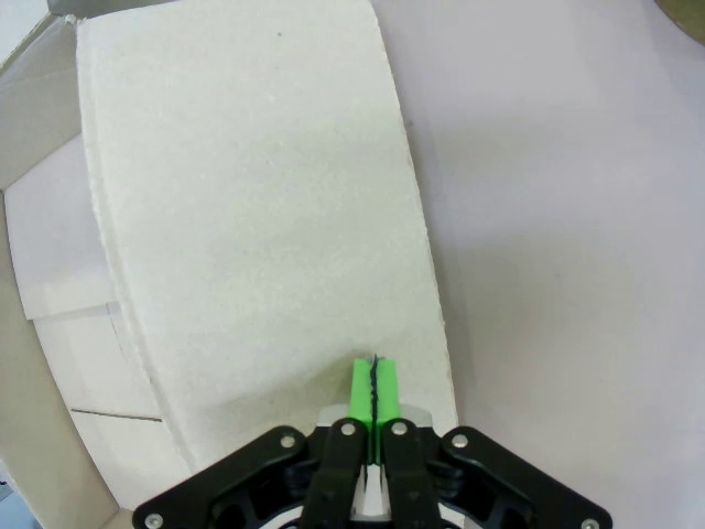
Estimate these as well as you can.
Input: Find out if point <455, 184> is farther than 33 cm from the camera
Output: no
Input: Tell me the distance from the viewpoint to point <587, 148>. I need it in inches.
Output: 6.4 in
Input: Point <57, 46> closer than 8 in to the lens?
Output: yes
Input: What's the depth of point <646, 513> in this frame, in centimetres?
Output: 19.7 cm
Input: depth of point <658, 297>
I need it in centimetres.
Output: 16.8 cm
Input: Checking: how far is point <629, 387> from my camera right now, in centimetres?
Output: 18.2 cm
